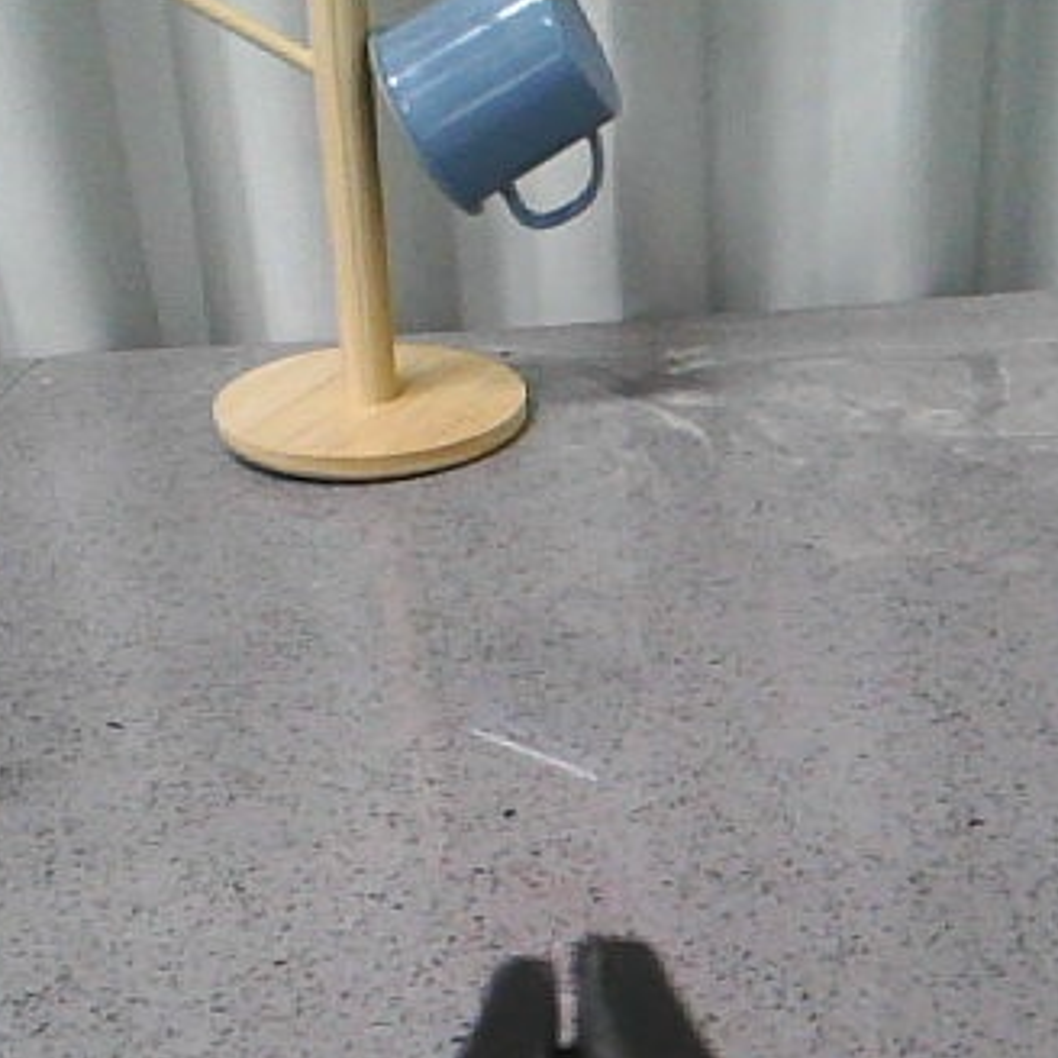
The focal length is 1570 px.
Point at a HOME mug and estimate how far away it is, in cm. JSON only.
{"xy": [495, 79], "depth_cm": 54.8}
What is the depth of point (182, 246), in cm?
77.0
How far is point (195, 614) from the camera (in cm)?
49.9
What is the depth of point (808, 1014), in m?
0.317
